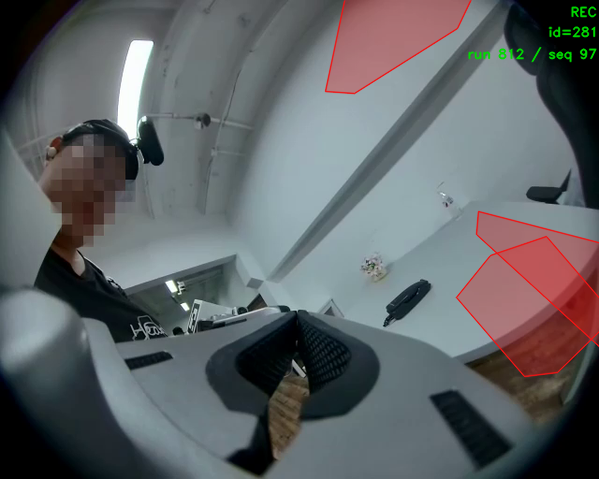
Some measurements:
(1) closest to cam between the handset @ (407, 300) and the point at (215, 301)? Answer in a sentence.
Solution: It's the handset @ (407, 300).
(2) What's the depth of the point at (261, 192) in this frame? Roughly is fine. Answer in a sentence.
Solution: I'd estimate 6 ft.
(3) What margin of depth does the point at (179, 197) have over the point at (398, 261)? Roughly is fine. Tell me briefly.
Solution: Roughly 3 ft.
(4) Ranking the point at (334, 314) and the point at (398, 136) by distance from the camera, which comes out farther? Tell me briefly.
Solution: The point at (334, 314).
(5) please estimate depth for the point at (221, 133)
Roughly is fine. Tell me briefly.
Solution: Somewhere near 5 ft.
